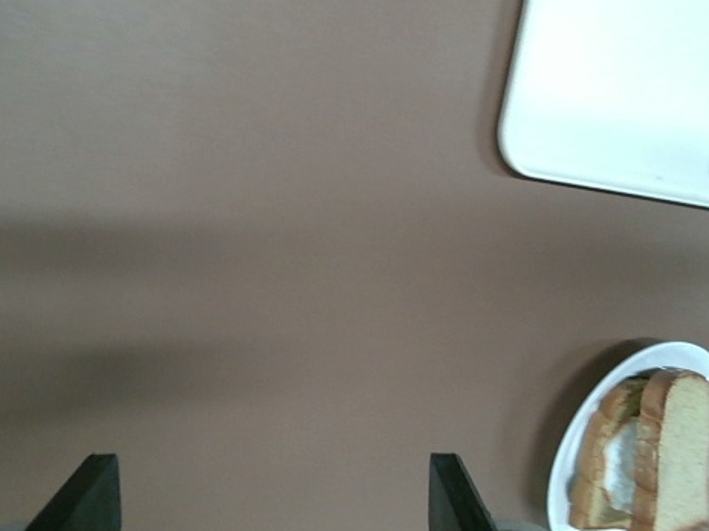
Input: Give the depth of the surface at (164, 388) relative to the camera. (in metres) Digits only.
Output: 0.356
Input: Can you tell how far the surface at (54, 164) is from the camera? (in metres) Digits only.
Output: 0.297
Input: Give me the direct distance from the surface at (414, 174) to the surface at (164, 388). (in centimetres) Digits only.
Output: 21.3
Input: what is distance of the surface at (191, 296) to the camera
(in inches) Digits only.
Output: 13.8
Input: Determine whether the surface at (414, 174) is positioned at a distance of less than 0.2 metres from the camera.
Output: no
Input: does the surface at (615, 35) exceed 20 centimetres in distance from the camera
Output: yes
